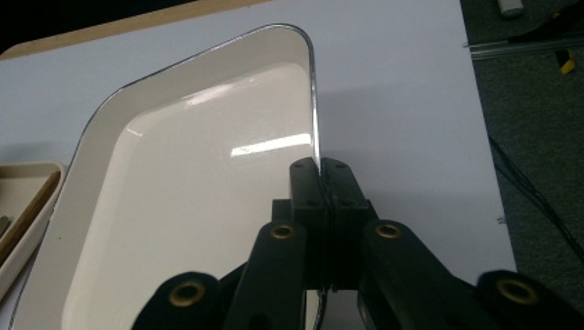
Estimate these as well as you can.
Query: How much further from the camera does the spot at column 287, row 64 appear to be than the spot at column 417, row 180?
(A) 10 centimetres
(B) 5 centimetres
Result: (B)
Query: Less than 10 centimetres between the lens and the spot at column 471, row 115?
(A) No
(B) Yes
Result: (A)
Query: Along the viewing direction, how far away is the spot at column 345, row 166?
(A) 10 centimetres
(B) 5 centimetres
Result: (A)
